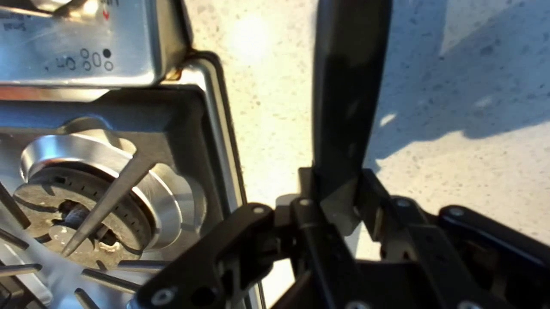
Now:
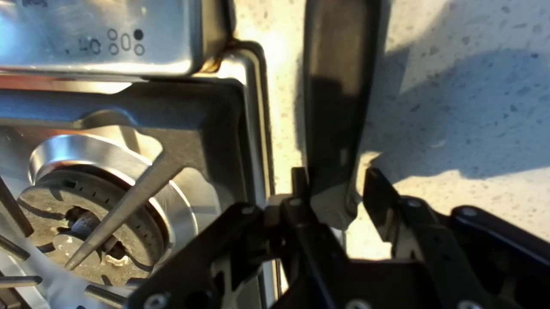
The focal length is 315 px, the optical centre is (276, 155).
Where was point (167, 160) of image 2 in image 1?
[141, 158]
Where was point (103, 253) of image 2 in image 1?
[96, 240]
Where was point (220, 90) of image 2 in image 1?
[182, 95]
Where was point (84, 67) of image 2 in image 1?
[63, 81]
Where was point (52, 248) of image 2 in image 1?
[49, 238]
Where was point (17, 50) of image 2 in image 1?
[2, 68]
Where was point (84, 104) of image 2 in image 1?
[65, 112]
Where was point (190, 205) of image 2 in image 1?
[172, 193]
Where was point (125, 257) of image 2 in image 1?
[117, 243]
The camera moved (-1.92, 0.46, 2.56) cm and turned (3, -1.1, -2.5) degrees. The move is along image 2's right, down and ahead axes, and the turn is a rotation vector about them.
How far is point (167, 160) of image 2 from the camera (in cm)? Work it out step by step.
Same point in image 1: (141, 158)
Lens distortion: small
Without the rotation = (141, 158) rotated by (-3, 1.1, 2.5) degrees = (148, 169)
Disparity in x = 148 - 167 = -19 px
Pixels from centre = 148 - 276 = -128 px
Depth = (focal length × move right - pixels from centre × move ahead) / disparity = (315 × (-1.92) - (-128) × 2.56) / (-19) = (-604.8 - (-327.68)) / (-19) = -277.12 / (-19) = 14.6 cm
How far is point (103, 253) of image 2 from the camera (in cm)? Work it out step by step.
Same point in image 1: (96, 240)
Lens distortion: small
Without the rotation = (96, 240) rotated by (-3, 1.1, 2.5) degrees = (97, 249)
Disparity in x = 97 - 103 = -6 px, too small to triangulate
Depth ≈ 26.1 cm
